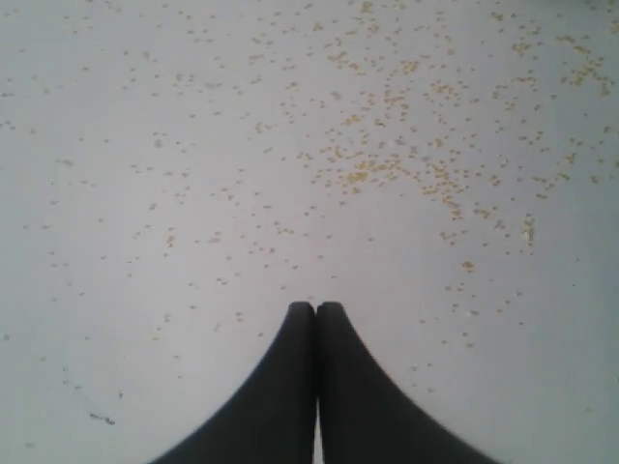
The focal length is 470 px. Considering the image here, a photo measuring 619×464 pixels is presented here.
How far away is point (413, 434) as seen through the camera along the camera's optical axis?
0.065 m

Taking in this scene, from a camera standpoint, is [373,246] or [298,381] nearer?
[298,381]

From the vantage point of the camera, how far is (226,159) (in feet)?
0.783

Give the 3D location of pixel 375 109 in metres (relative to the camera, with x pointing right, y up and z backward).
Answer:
(0.033, 0.049, -0.233)

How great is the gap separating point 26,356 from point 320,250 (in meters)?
0.163

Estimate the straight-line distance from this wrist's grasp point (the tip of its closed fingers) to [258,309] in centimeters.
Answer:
12.7

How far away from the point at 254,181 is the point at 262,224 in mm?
22

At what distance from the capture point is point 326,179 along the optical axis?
0.237 metres

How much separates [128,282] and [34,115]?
0.097 m

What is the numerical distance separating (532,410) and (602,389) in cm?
3.5

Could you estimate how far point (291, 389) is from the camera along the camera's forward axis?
7.8 centimetres

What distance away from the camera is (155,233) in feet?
0.797

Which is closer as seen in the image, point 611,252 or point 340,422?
point 340,422

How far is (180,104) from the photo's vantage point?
0.783ft

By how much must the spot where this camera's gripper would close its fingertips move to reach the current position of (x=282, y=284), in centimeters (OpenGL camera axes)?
(-1.5, -0.6, -12.2)

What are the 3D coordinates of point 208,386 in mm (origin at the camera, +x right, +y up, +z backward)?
(-51, -90, -246)

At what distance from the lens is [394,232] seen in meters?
0.236

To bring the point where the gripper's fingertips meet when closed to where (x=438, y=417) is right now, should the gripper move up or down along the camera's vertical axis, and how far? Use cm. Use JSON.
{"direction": "down", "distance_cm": 7.2}

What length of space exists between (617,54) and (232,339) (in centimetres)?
23.1

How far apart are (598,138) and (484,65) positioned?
0.064m

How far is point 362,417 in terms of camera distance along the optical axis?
70mm

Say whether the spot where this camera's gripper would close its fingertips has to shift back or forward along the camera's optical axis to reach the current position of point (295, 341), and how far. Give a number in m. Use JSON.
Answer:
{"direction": "back", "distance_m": 0.026}

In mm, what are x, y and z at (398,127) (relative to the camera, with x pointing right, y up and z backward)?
(44, 41, -233)

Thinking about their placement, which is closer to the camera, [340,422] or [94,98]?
[340,422]

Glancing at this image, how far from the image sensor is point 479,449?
24.2cm
